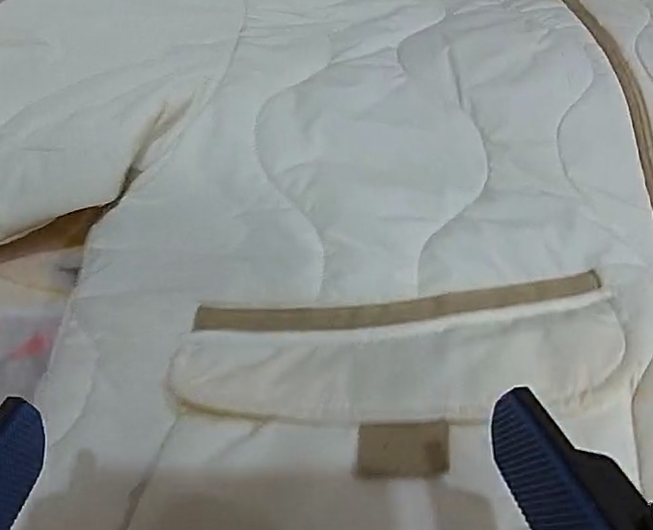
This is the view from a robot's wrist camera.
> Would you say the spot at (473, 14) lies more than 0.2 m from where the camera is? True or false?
true
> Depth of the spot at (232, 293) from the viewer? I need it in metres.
The spot at (232, 293) lies at roughly 0.229 m from the camera.
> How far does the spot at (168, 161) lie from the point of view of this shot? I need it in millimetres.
The spot at (168, 161) lies at roughly 268 mm from the camera.
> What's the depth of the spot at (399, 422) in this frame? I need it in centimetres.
The spot at (399, 422) appears at a camera distance of 18.3 cm.
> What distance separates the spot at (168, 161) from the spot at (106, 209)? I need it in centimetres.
Straight-line distance, the spot at (168, 161) to the spot at (106, 209): 3.7 cm.
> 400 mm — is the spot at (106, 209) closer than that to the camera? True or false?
true
